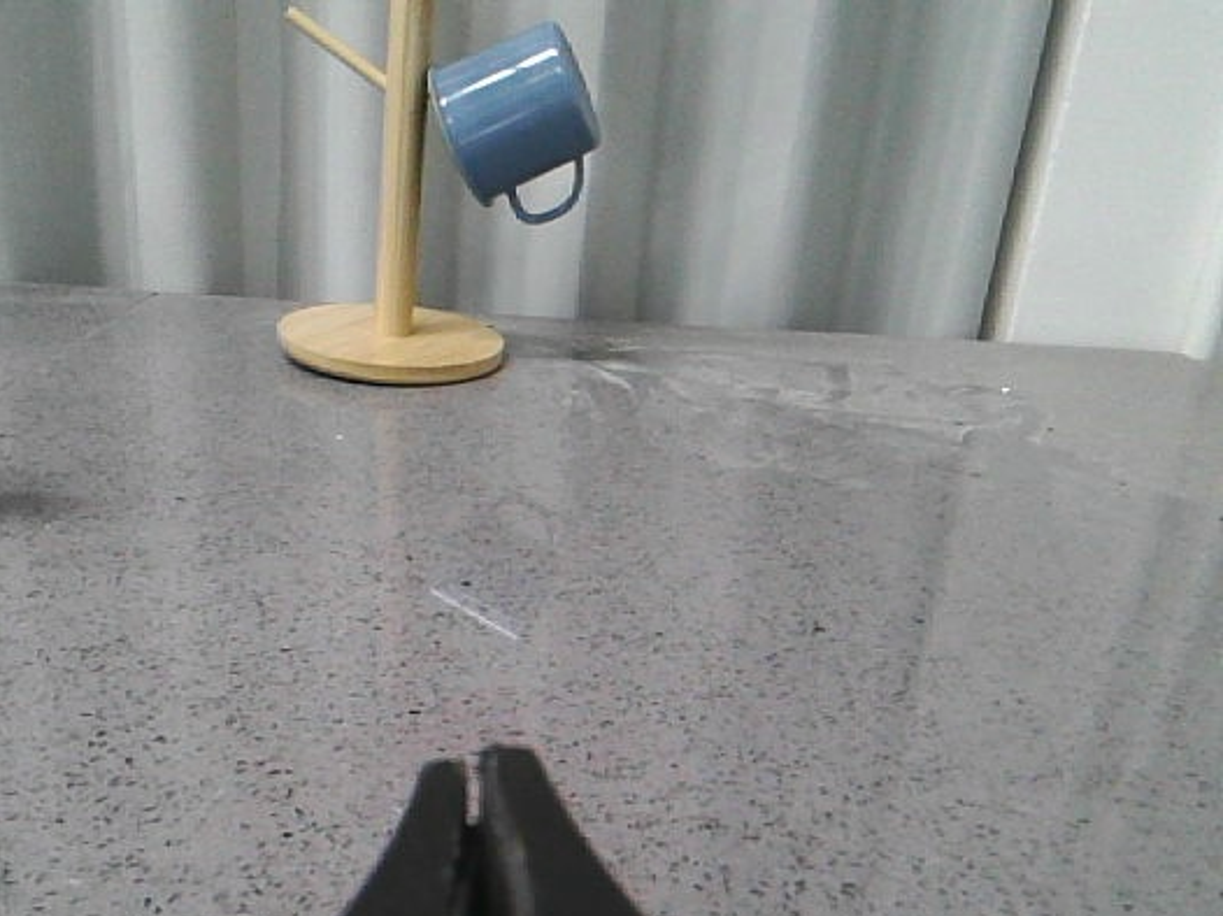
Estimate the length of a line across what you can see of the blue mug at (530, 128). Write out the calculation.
Physical size: about 7.0 cm
Endpoints: (457, 158), (591, 103)
Size in pixels = sqrt((591 - 457)^2 + (158 - 103)^2) = 145 px
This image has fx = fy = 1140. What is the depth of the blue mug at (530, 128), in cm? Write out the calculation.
Distance from the camera = focal length * physical size / size in pixels = 1140 * 7.0 / 145 = 55.0 cm
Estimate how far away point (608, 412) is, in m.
0.569
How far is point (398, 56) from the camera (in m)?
0.573
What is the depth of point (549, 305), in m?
0.784
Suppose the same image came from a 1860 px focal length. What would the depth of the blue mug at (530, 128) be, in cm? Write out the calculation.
Distance from the camera = focal length * physical size / size in pixels = 1860 * 7.0 / 145 = 89.8 cm
